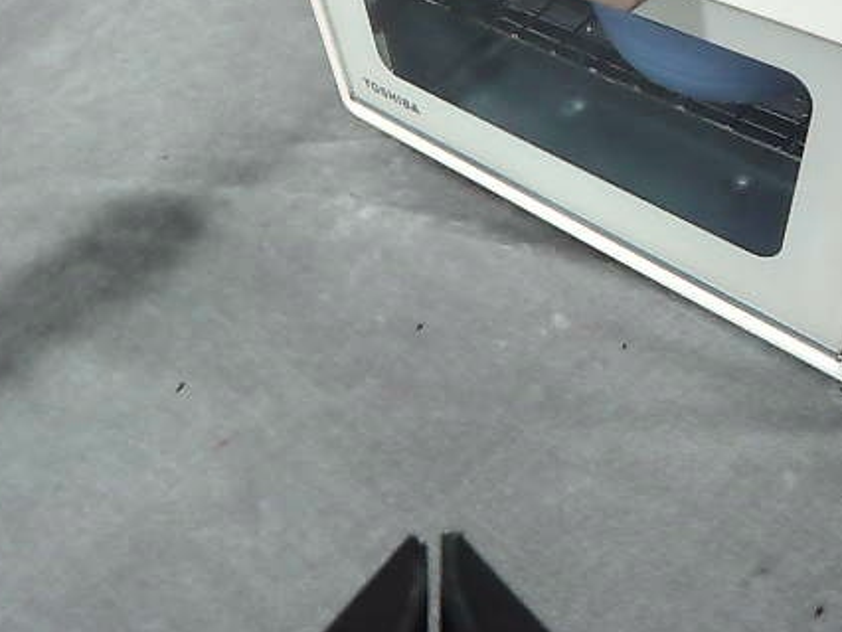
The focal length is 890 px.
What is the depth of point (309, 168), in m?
0.519
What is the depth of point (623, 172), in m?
0.379
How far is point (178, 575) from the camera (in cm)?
38.5
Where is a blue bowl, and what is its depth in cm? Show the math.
Location: (696, 54)
Edge pixels: (680, 93), (701, 39)
Size in the image = sqrt((701 - 680)^2 + (93 - 39)^2) = 58 px
Real size: about 2.1 cm
Distance = focal length * real size / size in the image = 890 * 2.1 / 58 = 32.2 cm
